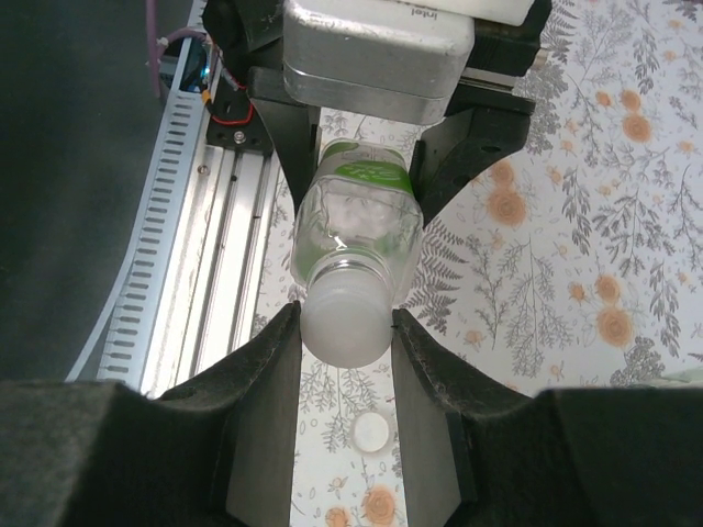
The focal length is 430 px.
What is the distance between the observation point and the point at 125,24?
1.581 feet

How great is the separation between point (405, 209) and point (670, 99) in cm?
57.3

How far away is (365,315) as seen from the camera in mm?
140

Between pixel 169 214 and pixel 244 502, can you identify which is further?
pixel 169 214

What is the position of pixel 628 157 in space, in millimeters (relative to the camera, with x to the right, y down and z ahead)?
(338, -128, 526)

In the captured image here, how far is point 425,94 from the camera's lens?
102 mm

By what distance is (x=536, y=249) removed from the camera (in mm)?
475

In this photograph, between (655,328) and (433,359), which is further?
(655,328)

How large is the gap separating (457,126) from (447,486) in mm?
137

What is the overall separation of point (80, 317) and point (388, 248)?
34.5 centimetres

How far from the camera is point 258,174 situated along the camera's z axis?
455mm

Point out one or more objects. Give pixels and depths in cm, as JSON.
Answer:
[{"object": "loose cap", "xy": [374, 432], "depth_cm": 40.2}]

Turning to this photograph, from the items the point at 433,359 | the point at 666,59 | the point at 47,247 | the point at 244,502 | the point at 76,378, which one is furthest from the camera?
the point at 666,59

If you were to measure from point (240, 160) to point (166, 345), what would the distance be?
0.201 m

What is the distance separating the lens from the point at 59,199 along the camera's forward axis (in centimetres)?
42.0

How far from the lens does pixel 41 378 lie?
37.6 cm

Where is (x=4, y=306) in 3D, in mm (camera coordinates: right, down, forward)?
(-316, 41, 388)

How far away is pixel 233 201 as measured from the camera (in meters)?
0.444
